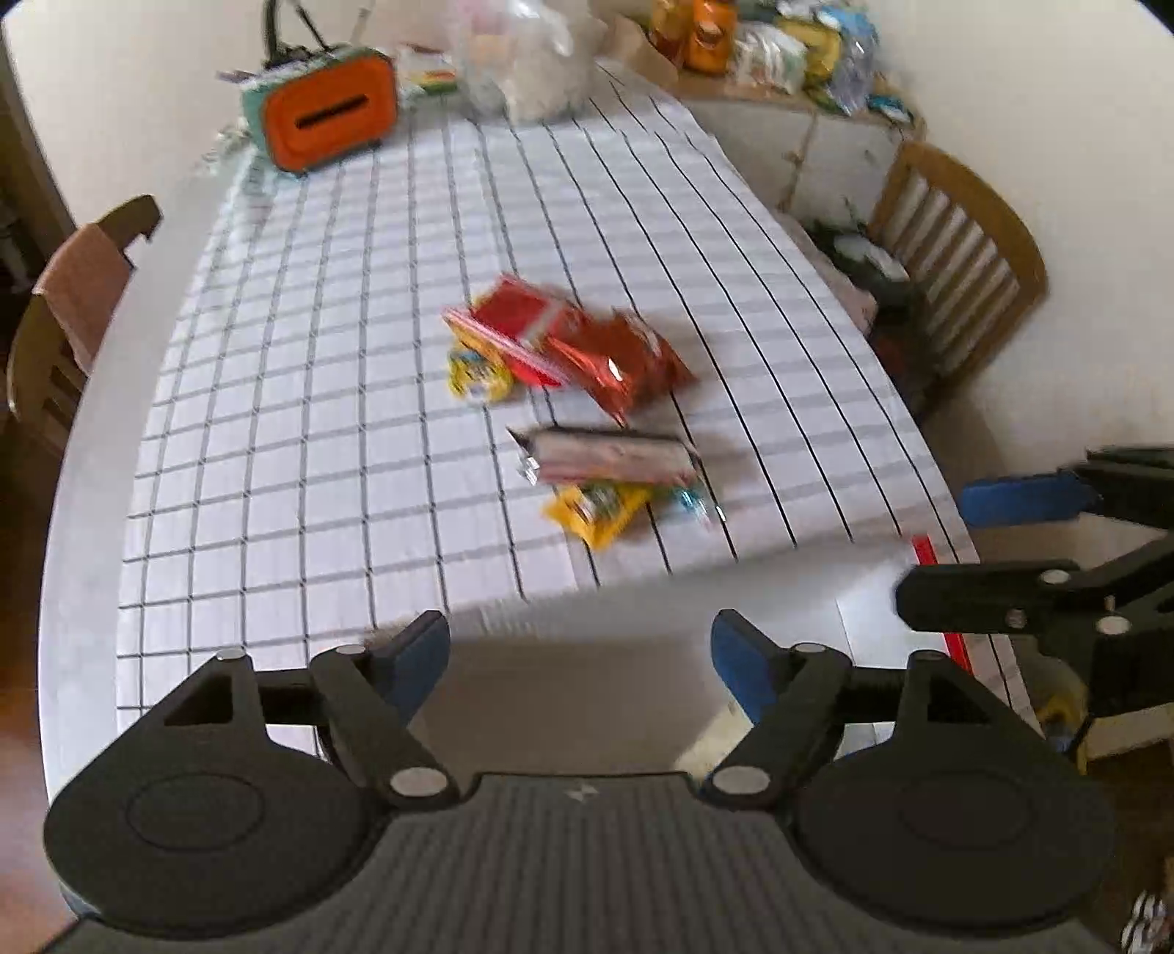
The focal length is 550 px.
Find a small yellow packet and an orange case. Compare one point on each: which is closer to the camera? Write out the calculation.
Small yellow packet: at (593, 511), depth ≈ 34.1 cm
Orange case: at (340, 107), depth ≈ 52.5 cm
Comparison: 34.1 < 52.5
Closer to the camera: small yellow packet
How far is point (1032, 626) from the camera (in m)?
0.095
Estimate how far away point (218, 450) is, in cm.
37.0
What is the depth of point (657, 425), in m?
0.406
